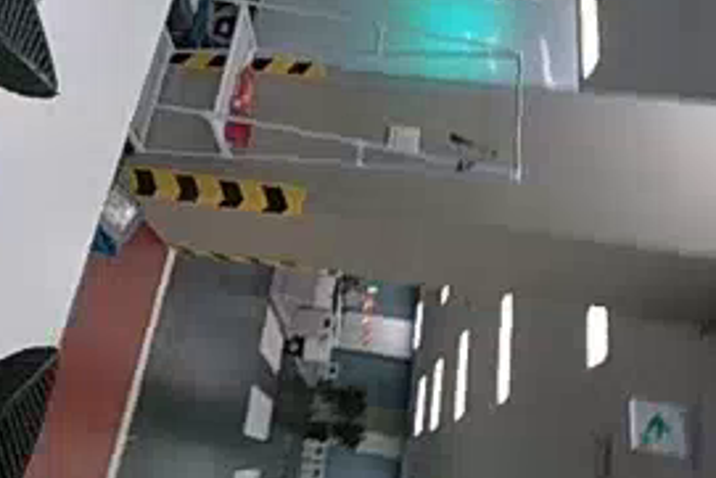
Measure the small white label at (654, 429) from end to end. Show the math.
Real size: about 25.6 cm
Endpoints: (630, 429), (688, 429)
Apparent size = 688 - 630 = 58 px
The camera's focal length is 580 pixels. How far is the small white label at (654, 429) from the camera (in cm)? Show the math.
Depth = focal length * real size / apparent size = 580 * 25.6 / 58 = 256.0 cm
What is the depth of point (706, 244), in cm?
205.1
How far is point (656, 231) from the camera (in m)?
2.092
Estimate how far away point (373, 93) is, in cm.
247.1
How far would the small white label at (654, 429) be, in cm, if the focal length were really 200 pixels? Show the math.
Depth = focal length * real size / apparent size = 200 * 25.6 / 58 = 88.3 cm
